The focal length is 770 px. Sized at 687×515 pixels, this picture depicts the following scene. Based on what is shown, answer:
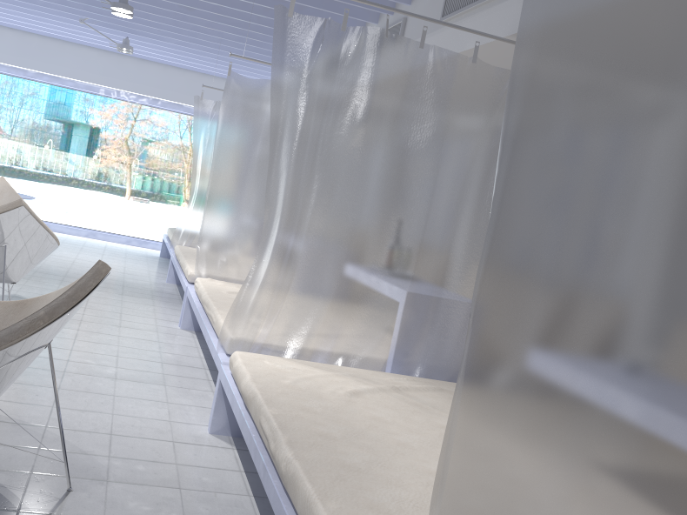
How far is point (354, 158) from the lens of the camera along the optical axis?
340 centimetres

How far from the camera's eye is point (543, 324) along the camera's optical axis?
1262 millimetres

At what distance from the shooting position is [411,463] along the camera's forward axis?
2191 mm

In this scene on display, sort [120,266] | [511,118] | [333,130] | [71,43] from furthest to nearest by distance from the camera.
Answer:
[71,43] > [120,266] > [333,130] > [511,118]

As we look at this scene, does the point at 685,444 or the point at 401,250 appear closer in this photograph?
the point at 685,444

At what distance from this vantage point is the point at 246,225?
5.53 m

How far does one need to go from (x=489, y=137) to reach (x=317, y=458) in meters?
2.03

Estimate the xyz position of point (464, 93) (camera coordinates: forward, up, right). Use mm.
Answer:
(3500, 741, 547)

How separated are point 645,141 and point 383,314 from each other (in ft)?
7.64

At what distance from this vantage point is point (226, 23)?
678cm

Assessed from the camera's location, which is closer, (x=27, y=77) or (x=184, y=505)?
(x=184, y=505)

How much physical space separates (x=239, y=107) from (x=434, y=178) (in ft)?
7.73

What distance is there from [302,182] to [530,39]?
224cm

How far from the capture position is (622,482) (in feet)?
4.27

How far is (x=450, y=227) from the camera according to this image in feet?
11.9

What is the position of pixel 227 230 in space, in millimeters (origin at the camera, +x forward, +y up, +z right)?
(5524, 197, -836)

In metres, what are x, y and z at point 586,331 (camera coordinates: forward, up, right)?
(1.28, -0.12, 0.40)

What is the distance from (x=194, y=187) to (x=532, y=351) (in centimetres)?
667

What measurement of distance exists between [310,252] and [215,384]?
116 centimetres

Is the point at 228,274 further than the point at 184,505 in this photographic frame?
Yes

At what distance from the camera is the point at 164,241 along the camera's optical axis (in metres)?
9.18

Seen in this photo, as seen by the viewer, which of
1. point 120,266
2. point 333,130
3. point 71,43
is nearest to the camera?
point 333,130

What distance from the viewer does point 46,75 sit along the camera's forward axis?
980 cm
